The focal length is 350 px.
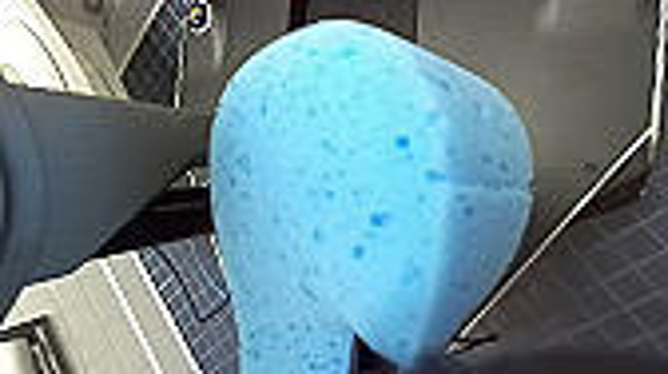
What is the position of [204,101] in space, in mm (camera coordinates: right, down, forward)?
(-199, -147, 576)

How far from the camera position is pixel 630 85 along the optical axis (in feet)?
1.06

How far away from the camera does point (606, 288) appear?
59.6 centimetres

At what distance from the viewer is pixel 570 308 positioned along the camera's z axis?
24.55 inches

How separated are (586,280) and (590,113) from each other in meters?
0.41

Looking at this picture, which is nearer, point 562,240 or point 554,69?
point 554,69

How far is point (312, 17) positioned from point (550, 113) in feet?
1.16

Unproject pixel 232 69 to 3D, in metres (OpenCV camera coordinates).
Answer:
(-0.147, -0.192, 0.553)

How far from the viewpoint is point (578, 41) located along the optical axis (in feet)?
1.12

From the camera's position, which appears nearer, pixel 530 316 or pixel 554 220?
pixel 554 220

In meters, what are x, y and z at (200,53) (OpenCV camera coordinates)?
(-0.210, -0.231, 0.587)

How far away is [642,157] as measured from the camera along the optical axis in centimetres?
32.6

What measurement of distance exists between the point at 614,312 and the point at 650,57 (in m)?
0.48

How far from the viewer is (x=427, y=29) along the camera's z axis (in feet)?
1.35

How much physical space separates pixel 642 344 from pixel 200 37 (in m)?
0.91

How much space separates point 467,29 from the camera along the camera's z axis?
1.283 feet

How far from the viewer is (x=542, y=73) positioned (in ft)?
1.17

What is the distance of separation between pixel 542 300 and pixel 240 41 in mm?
703

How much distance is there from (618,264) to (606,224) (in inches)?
2.76

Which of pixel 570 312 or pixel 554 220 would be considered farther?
pixel 570 312

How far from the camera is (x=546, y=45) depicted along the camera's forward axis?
355 mm
